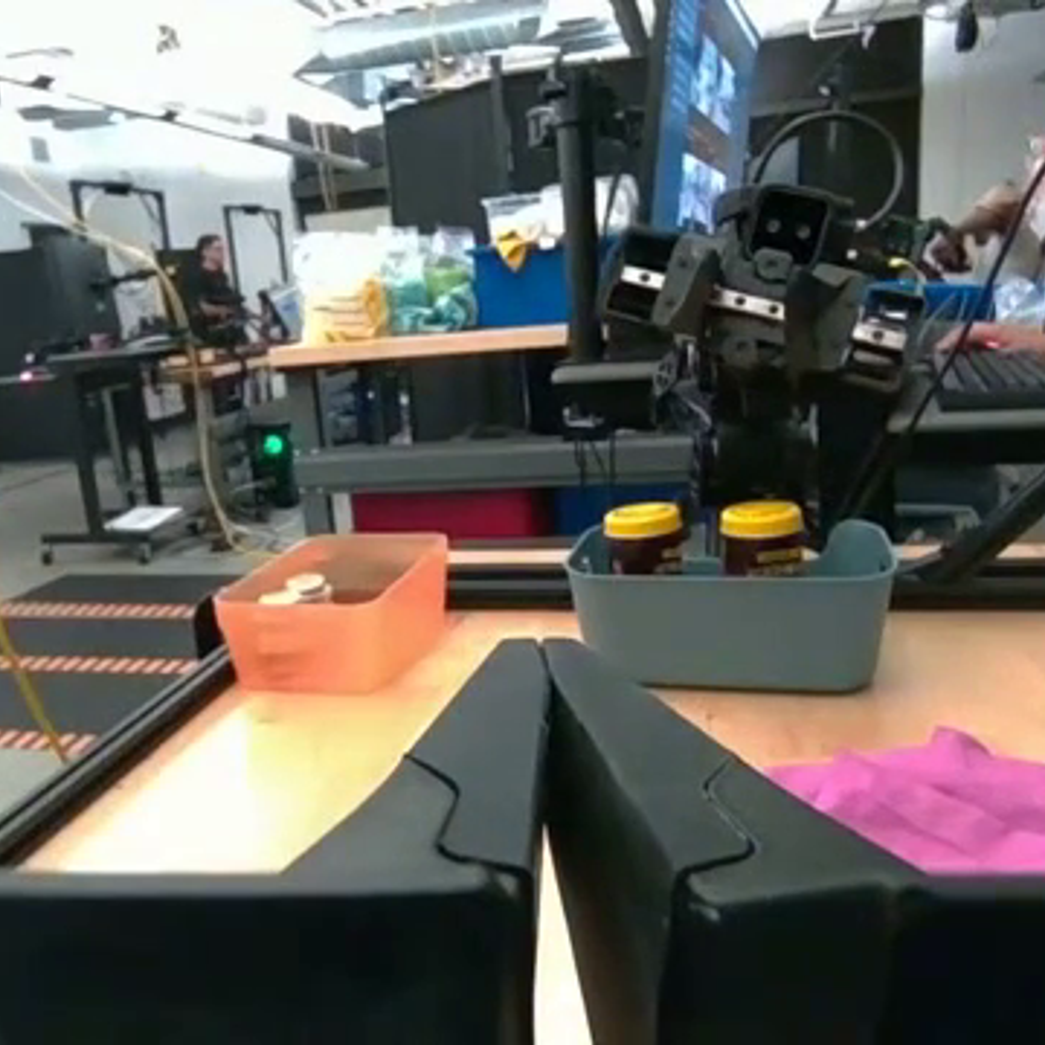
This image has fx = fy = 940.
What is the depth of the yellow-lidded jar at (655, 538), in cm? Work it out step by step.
Real size ≈ 4.8 cm
Endpoints: (608, 538), (683, 538)
Apparent size = 683 − 608 = 75 px
Distance from the camera = focal length × real size ÷ apparent size = 940 × 4.8 ÷ 75 = 60.2 cm
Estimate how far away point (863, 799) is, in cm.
40.5
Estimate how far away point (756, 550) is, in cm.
61.3
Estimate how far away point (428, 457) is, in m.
2.514
